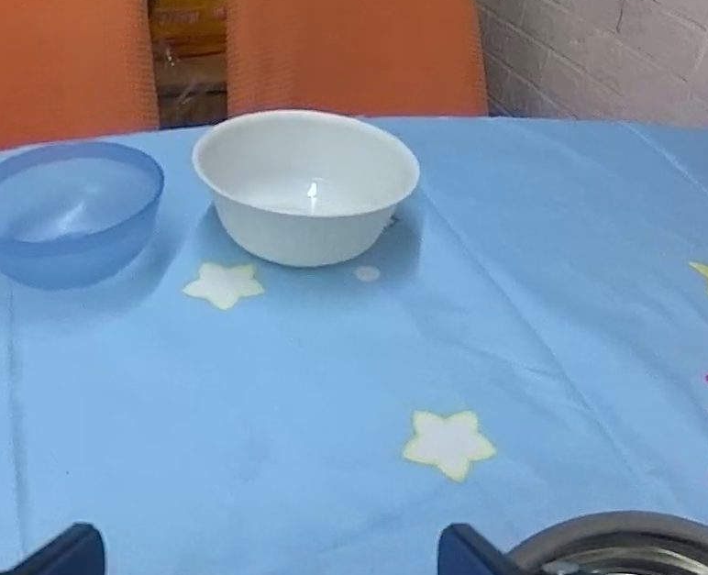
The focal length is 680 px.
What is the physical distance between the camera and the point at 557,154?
497mm

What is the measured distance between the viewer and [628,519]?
193 mm

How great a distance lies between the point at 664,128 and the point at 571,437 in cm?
43.4

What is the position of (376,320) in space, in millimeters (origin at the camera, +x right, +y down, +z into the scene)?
(10, 15, 318)

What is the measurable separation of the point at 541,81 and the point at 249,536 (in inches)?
38.10

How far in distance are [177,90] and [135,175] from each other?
0.761 metres

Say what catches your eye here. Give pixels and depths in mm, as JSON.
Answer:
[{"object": "white bowl", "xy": [306, 186], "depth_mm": 384}, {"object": "steel bowl", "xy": [646, 539], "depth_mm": 191}, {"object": "blue plastic bowl", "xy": [63, 214], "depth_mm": 349}]

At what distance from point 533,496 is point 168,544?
0.137m

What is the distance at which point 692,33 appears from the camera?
72.1 centimetres

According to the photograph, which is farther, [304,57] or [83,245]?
[304,57]

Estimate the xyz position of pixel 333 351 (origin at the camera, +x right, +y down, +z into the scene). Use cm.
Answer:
(-0.9, 2.8, 29.9)

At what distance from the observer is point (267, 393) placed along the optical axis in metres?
0.273

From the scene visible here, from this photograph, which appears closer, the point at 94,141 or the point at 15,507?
the point at 15,507

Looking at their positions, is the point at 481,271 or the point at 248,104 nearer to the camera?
the point at 481,271

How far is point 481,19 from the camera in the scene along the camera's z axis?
1157 mm

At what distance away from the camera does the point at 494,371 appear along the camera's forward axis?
30.2 cm

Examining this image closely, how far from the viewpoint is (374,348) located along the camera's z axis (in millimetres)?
303

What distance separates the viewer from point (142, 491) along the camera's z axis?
22.8 centimetres
